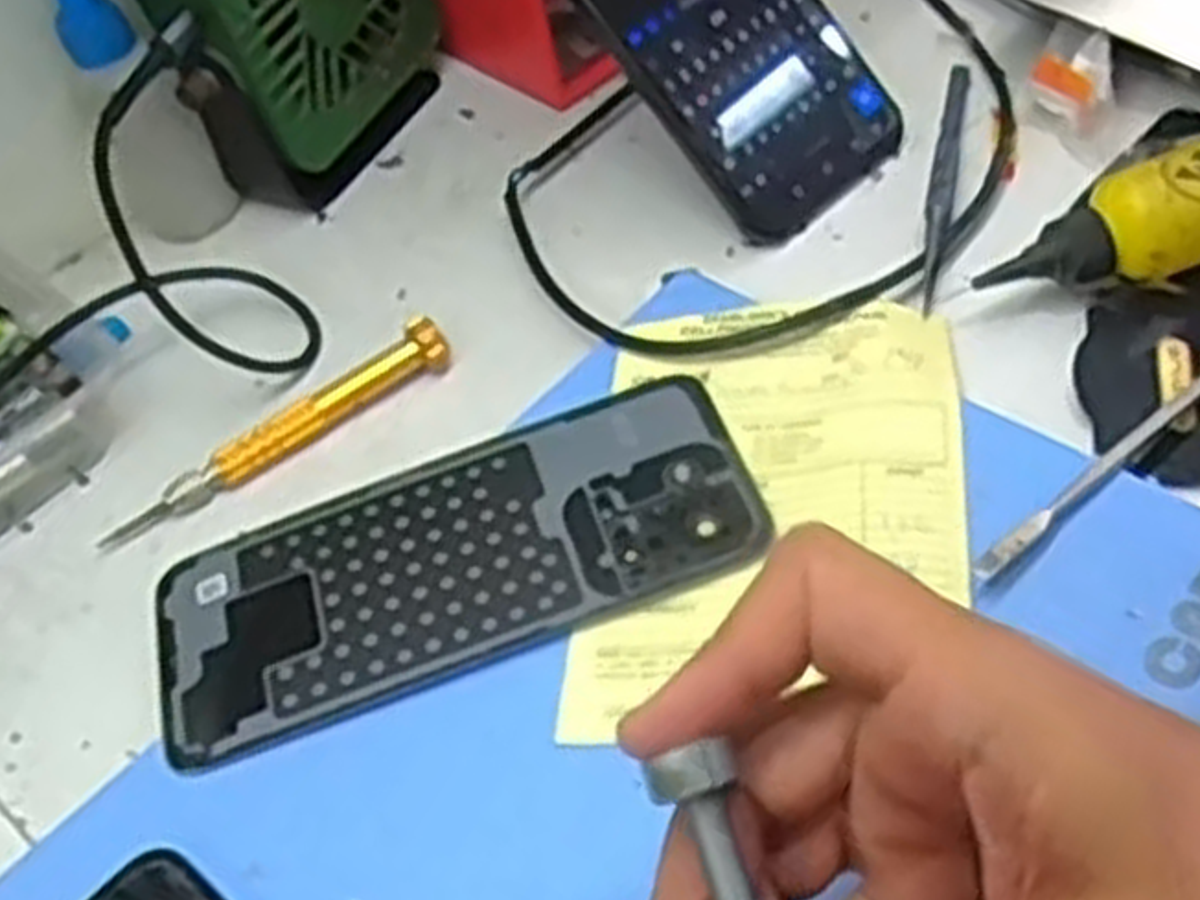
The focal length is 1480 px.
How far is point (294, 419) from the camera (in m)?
0.45
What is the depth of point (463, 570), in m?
0.41
